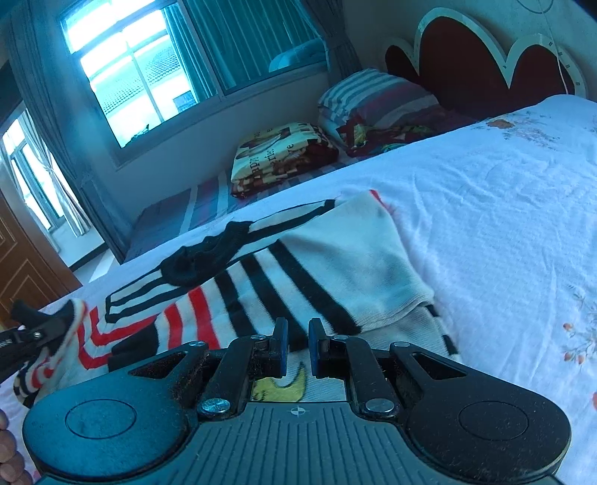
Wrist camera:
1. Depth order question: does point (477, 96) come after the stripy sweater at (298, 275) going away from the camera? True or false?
True
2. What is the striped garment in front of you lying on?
A white floral bedsheet
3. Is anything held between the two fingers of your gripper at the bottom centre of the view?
No, nothing appears to be gripped between those two fingers.
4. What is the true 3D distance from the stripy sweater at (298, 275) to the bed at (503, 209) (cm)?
About 25.2 cm
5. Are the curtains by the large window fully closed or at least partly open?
At least partly open
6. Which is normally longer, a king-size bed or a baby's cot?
A king-size bed
